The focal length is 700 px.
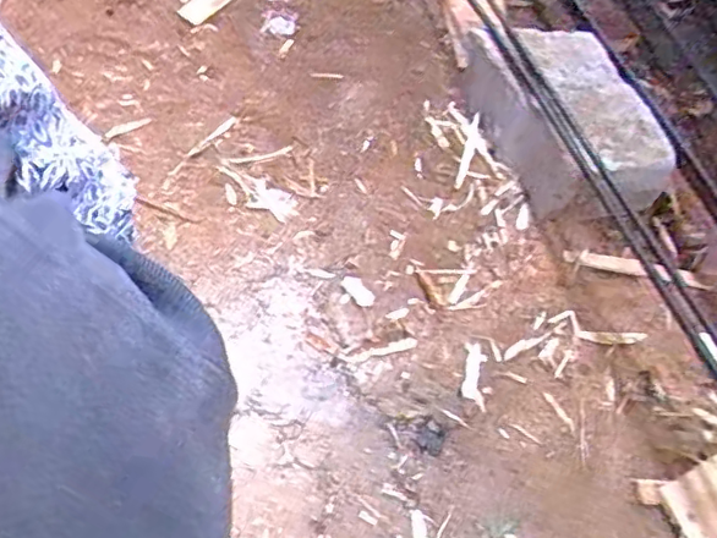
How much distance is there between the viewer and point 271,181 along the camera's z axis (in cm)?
68.2

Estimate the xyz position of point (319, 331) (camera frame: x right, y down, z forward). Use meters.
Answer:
(-0.032, 0.053, 0.588)

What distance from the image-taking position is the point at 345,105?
761 mm

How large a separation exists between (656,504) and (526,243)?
0.830 feet

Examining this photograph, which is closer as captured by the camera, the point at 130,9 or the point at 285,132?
the point at 285,132

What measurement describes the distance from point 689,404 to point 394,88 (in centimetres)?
45.2

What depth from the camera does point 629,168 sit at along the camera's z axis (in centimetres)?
65.5

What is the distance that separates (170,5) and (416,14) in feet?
0.984

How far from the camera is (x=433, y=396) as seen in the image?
21.92 inches

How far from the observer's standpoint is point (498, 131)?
73.1 cm

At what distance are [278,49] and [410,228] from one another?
29.9cm

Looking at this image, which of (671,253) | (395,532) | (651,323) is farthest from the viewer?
(671,253)

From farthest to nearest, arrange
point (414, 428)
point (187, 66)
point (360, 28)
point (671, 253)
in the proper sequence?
point (360, 28)
point (187, 66)
point (671, 253)
point (414, 428)

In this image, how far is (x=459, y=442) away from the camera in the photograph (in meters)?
0.538

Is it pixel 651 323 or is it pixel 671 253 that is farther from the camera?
pixel 671 253

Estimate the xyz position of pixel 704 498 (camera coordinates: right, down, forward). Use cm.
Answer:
(25.2, 16.7, 51.0)

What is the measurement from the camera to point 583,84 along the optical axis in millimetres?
730

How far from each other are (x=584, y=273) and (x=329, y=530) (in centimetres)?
33.2

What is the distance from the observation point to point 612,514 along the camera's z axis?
0.507m

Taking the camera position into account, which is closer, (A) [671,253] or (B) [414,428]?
(B) [414,428]

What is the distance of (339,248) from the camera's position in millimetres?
640

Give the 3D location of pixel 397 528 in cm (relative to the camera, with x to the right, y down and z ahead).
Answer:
(2.7, 18.4, 49.4)

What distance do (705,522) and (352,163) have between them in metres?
0.436
